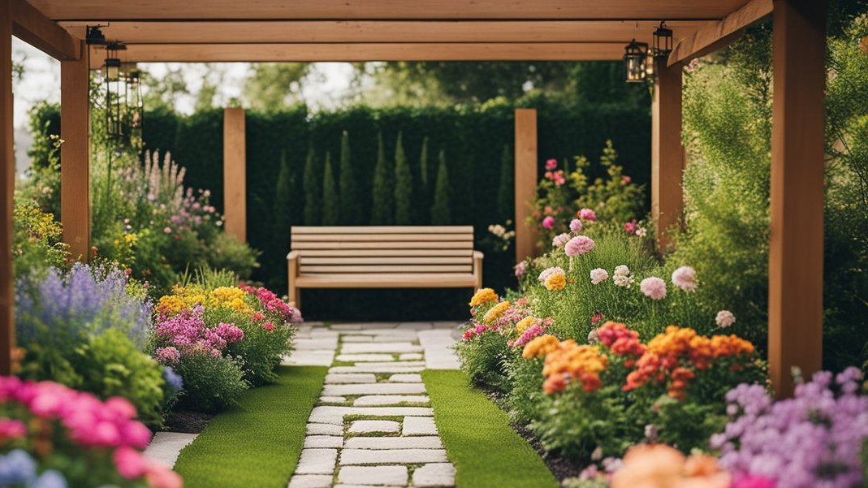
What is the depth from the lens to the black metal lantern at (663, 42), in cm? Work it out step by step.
Edge pixels: (661, 21), (659, 58)
True span across the view: about 26.6 cm
Apparent span = sqrt((661 - 659)^2 + (58 - 21)^2) = 37 px
Focal length: about 1140 px
Distance from the camera = focal length * true span / apparent span = 1140 * 26.6 / 37 = 819.6 cm
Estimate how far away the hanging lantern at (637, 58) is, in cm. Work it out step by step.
Edge pixels: (634, 39), (634, 83)
True span across the view: about 30.7 cm
Apparent span = 83 - 39 = 44 px
Distance from the camera = focal length * true span / apparent span = 1140 * 30.7 / 44 = 795.4 cm
